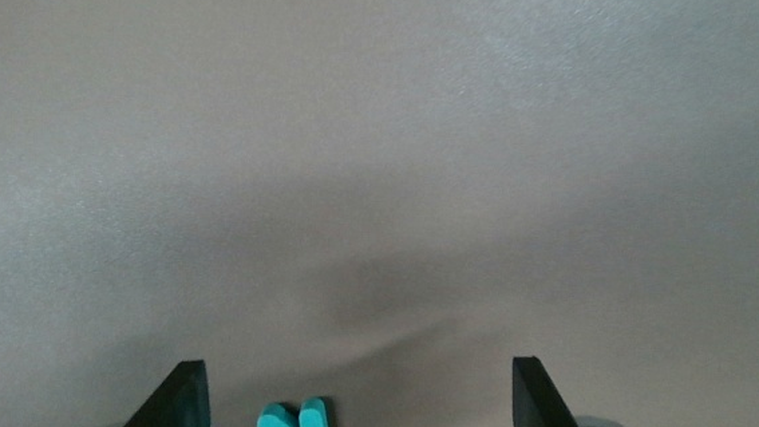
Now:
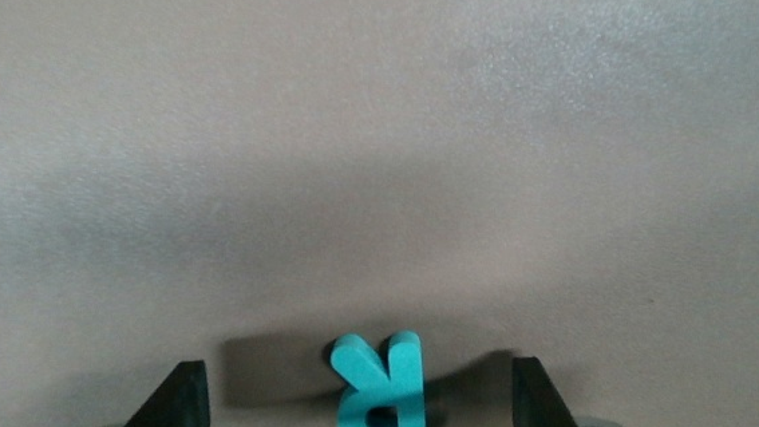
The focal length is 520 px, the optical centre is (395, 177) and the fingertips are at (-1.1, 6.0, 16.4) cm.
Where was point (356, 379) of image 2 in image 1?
out of view
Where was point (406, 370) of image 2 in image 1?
out of view
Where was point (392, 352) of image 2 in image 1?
[302, 416]
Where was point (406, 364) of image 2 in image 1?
[312, 424]
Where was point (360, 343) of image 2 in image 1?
[279, 410]
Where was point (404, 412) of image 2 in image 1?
out of view
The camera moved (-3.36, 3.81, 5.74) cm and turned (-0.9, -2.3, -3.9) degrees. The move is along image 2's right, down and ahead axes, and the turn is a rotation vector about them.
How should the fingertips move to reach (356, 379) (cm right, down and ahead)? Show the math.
Same point in image 1: out of view, so can't triangulate
Estimated depth ≈ 14.6 cm
Right of the camera = (x - centre x) × depth / focal length = (356 - 395) × 14.6 / 520 = -1.1 cm
Down from the camera = (y - centre y) × depth / focal length = (379 - 177) × 14.6 / 520 = 5.7 cm
Offset = (right, down, depth) - fingertips = (-1.1, 5.7, 14.6) - (-1.1, 6.0, 16.4) = (0.0, -0.3, -1.8) cm
Between the fingers? yes
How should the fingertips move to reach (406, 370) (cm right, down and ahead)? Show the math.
Same point in image 1: out of view, so can't triangulate
Estimated depth ≈ 14.6 cm
Right of the camera = (x - centre x) × depth / focal length = (406 - 395) × 14.6 / 520 = 0.3 cm
Down from the camera = (y - centre y) × depth / focal length = (370 - 177) × 14.6 / 520 = 5.4 cm
Offset = (right, down, depth) - fingertips = (0.3, 5.4, 14.6) - (-1.1, 6.0, 16.4) = (1.4, -0.6, -1.8) cm
Between the fingers? yes
